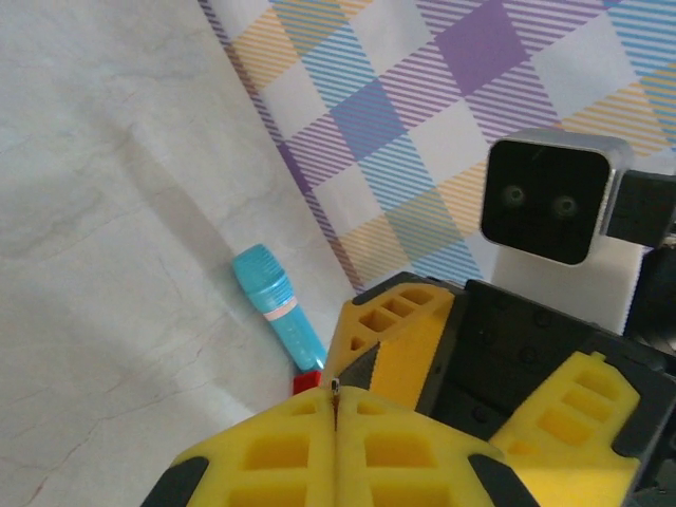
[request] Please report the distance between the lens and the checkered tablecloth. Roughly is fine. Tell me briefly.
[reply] From the lens, the checkered tablecloth is about 602 millimeters away.
